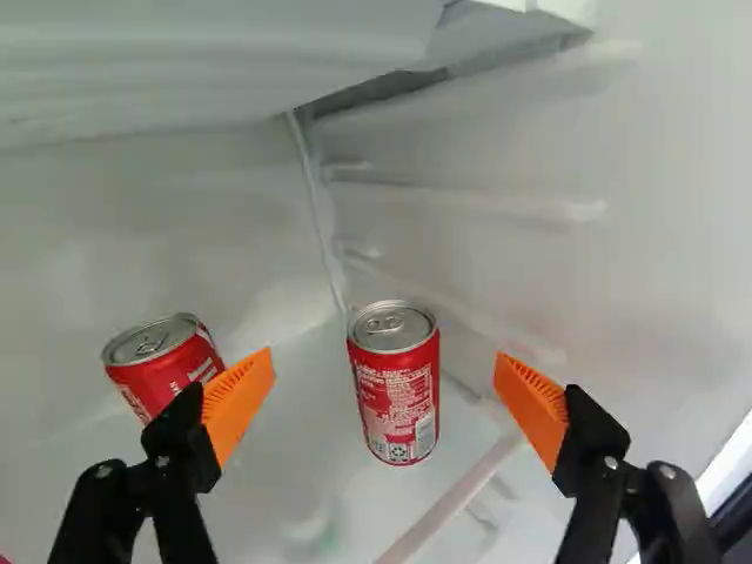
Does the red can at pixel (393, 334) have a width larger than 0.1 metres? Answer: no
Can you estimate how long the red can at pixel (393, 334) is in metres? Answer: About 0.110 metres, I think.
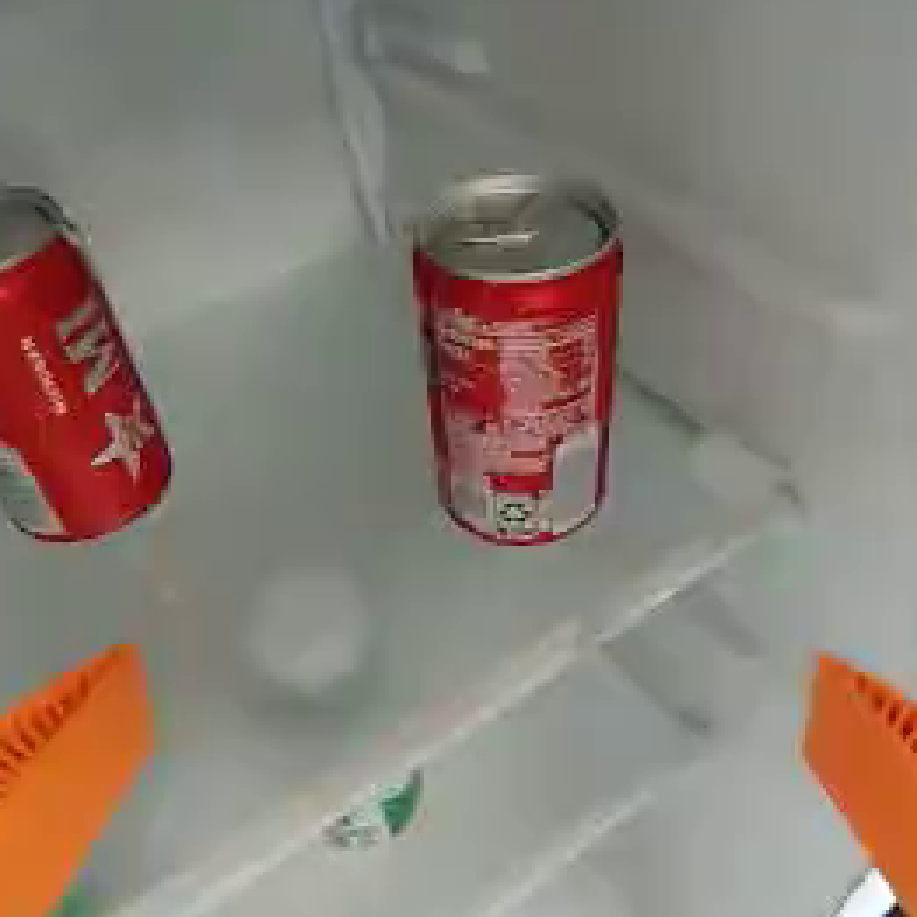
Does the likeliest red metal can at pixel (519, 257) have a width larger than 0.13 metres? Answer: no
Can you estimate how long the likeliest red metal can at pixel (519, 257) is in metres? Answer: About 0.110 metres, I think.
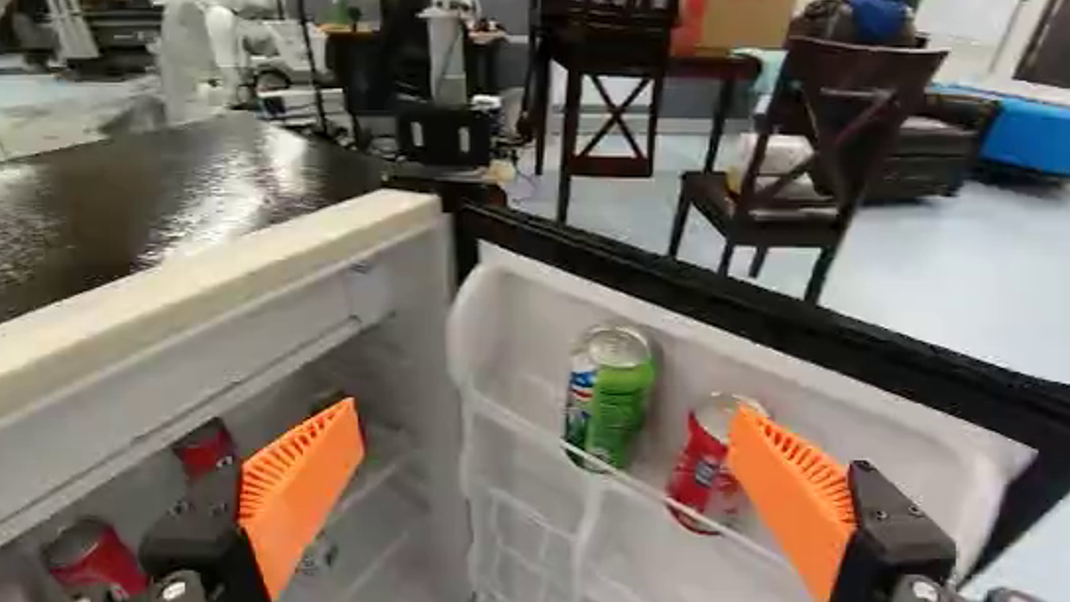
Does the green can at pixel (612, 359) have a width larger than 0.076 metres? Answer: no
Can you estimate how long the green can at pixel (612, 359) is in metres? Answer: About 0.109 metres, I think.
